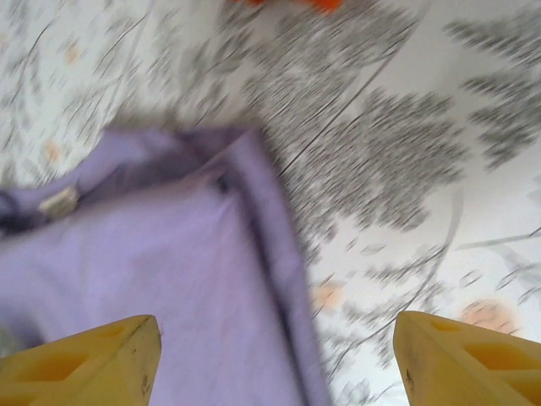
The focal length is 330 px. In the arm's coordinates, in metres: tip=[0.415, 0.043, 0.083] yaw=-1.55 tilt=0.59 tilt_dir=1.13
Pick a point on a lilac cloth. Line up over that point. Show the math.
Lilac cloth: pixel (194, 249)
Where the gripper would land: (352, 254)
Error right in the picture ≈ -0.077 m
Error up in the picture ≈ -0.003 m
Picture right, in the arm's axes = (cos(yaw), sin(yaw)) = (cos(-1.55), sin(-1.55)) = (0.021, -1.000)
Picture up, in the arm's axes = (-sin(yaw), cos(yaw)) = (1.000, 0.021)
Move = error right × picture right + error up × picture up = -0.077 × (0.021, -1.000) + (-0.003) × (1.000, 0.021) = (-0.005, 0.077) m
Goal = tip + move = (0.415, 0.043) + (-0.005, 0.077) = (0.410, 0.120) m
Distance to move = √((-0.005)² + 0.077²) = 0.077 m
Already lined up (within 0.02 m)? 0.077 ≥ 0.02, so no
